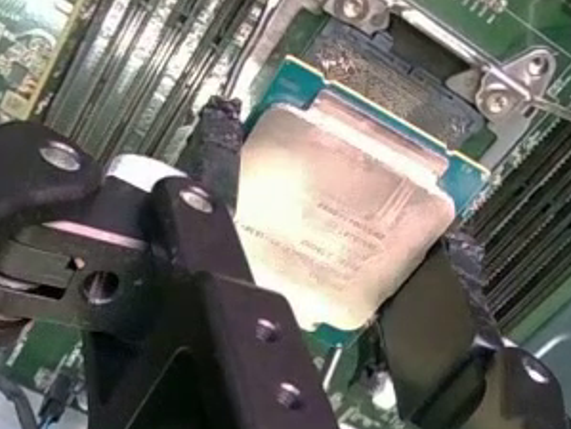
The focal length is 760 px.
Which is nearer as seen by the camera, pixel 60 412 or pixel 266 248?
pixel 266 248

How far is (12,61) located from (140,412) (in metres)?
0.144

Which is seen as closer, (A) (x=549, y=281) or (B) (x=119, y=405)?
(B) (x=119, y=405)

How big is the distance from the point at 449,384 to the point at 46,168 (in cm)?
7.5

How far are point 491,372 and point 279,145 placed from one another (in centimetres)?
5.4

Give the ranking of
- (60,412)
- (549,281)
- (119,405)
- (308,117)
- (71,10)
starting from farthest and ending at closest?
(60,412) → (549,281) → (71,10) → (308,117) → (119,405)

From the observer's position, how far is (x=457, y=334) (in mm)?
132

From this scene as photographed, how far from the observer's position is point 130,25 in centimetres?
19.8

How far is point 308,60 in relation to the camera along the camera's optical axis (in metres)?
0.201

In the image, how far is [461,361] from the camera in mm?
128

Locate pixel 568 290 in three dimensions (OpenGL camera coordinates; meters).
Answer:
(0.089, -0.024, -0.239)

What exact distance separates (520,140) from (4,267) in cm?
15.7

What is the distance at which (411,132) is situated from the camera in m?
0.144

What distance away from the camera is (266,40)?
0.201 metres

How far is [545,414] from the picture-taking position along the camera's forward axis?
109 millimetres

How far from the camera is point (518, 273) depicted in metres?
0.235

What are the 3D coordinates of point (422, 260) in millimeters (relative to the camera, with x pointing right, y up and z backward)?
(27, -9, -152)

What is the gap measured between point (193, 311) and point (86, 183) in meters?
0.028

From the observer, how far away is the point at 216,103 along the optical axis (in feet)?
0.470

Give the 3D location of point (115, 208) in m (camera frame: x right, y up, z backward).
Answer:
(-0.024, 0.001, -0.109)

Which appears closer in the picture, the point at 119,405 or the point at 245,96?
the point at 119,405

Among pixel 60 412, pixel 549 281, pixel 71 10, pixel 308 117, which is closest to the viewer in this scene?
pixel 308 117

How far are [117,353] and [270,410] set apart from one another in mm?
42
